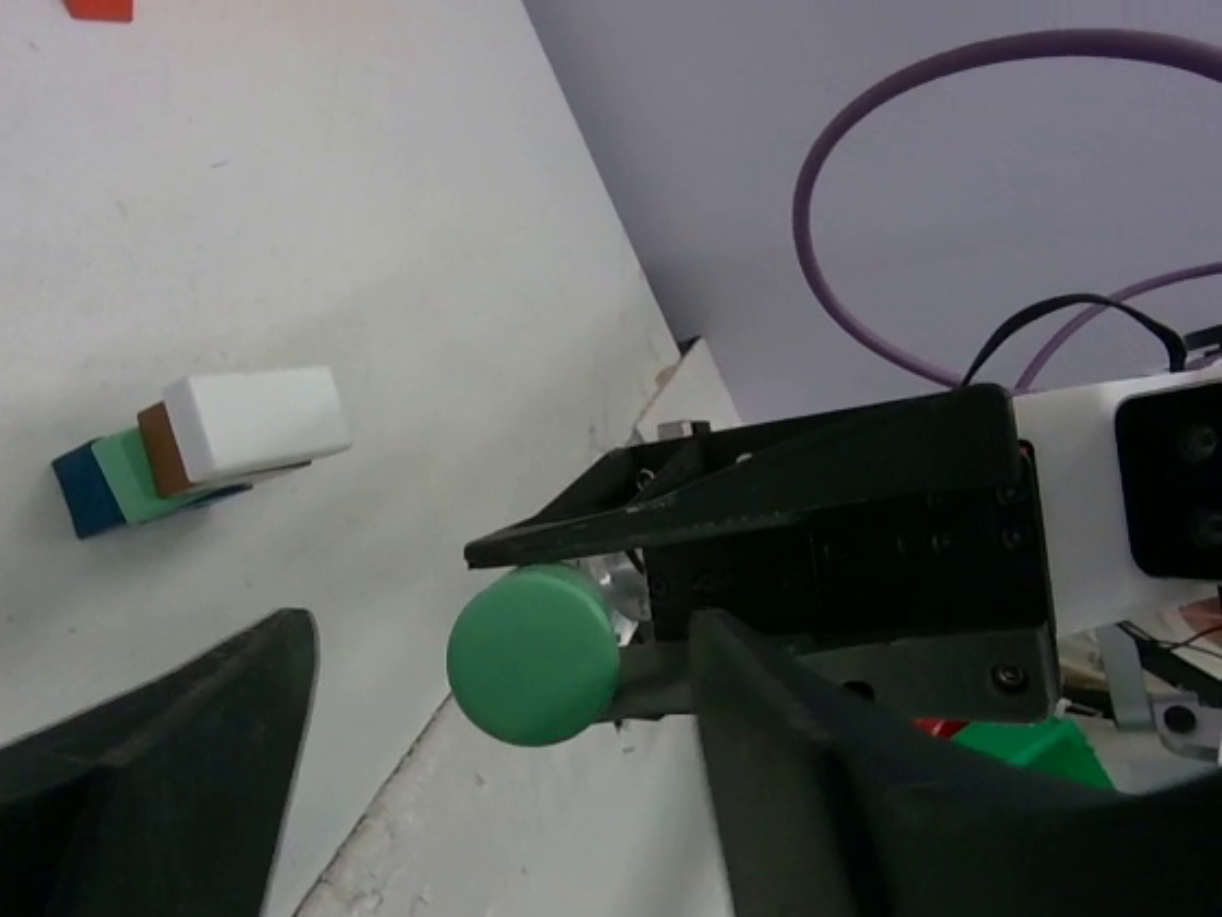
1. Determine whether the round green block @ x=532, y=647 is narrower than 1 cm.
No.
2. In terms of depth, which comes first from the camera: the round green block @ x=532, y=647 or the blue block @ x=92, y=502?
round green block
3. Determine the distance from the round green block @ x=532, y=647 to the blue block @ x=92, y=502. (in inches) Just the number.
8.3
